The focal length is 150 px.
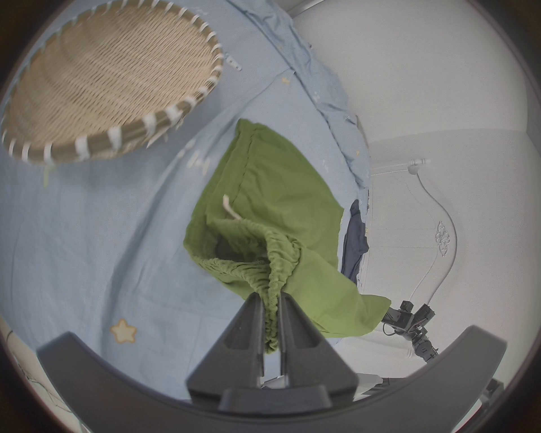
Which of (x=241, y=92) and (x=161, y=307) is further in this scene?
(x=241, y=92)

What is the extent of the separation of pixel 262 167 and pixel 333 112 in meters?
0.510

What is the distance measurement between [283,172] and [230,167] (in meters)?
0.122

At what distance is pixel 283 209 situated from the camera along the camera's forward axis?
272 millimetres

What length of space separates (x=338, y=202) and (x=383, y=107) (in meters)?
1.428

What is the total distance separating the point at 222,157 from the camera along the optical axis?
0.206 meters

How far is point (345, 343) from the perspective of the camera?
0.660 metres

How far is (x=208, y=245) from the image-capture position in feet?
0.540

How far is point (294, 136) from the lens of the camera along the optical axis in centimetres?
34.8

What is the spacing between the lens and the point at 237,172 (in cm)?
20.1

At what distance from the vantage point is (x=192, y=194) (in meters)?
0.175

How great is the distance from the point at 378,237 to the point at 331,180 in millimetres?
719

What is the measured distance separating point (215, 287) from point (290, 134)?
0.363 m

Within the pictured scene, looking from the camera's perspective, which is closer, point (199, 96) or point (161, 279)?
point (199, 96)

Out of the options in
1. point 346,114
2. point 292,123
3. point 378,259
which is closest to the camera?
point 292,123

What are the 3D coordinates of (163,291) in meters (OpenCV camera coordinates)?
(-0.132, 0.093, 0.143)

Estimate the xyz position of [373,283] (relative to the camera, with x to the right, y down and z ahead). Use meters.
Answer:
(0.664, 0.426, 0.769)

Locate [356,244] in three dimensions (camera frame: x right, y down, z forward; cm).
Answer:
(47.3, 15.4, 72.8)

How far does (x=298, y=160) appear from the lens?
323 millimetres

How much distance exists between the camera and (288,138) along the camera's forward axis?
1.084ft

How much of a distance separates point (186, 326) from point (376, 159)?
1810mm

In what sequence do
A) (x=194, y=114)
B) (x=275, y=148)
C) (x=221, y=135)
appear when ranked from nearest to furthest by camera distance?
(x=194, y=114)
(x=221, y=135)
(x=275, y=148)

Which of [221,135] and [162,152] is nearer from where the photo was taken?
[162,152]
